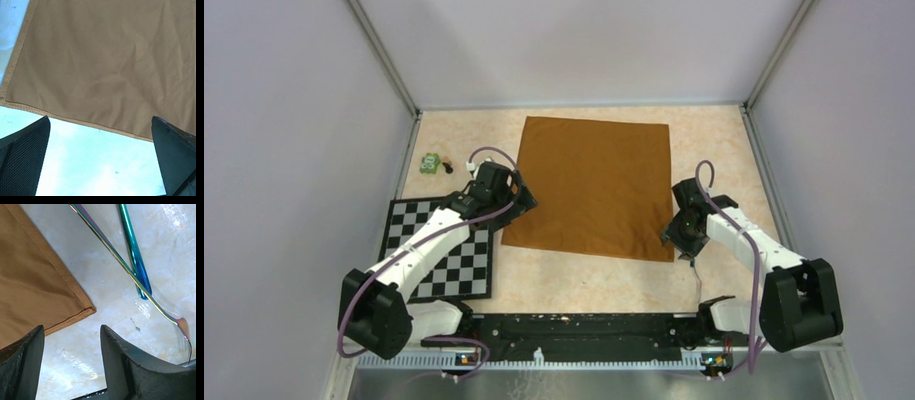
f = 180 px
Query: Of the two, the utensils seen at column 134, row 265 and the spot at column 54, row 369, which is closest to the camera?
Result: utensils seen at column 134, row 265
Query: Of the two, the spot at column 190, row 294 and the spot at column 85, row 232, which is closest to the camera?
Result: spot at column 85, row 232
Query: Of the two, the spot at column 168, row 361 and the spot at column 140, row 351, which is closest to the camera?
Result: spot at column 140, row 351
Query: What is the depth value of the spot at column 18, row 272, in cm? Leave out the unit.
Result: 15.3
Query: So how far away from us is the spot at column 155, row 290 in this picture, in cm? Leave out the unit.
Result: 16.8
Query: In three-dimensional space, how far apart are the spot at column 18, row 272 and the utensils seen at column 134, row 265, in cm? Leave out the unit.
Result: 10.2
Query: Give the 3D distance separating the spot at column 85, row 232 and the spot at column 190, row 294. Report lengths in cm. Leave out the unit.
Result: 11.0
Query: How far is the spot at column 168, row 361 located from the spot at column 155, row 290, in cm? Leave out the unit.
Result: 11.2
